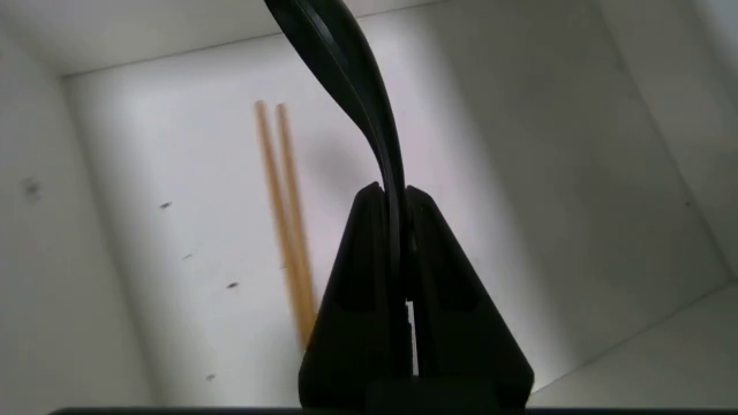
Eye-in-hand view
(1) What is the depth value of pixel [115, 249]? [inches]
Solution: Close to 8.4 in.
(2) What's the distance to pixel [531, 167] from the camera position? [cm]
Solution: It's roughly 27.3 cm from the lens.
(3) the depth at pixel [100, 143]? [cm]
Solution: Its depth is about 22.3 cm.
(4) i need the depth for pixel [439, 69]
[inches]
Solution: It's roughly 10.9 in from the lens.
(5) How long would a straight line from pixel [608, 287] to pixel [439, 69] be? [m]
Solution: It's about 0.196 m.
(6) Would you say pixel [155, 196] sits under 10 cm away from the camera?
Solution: No.
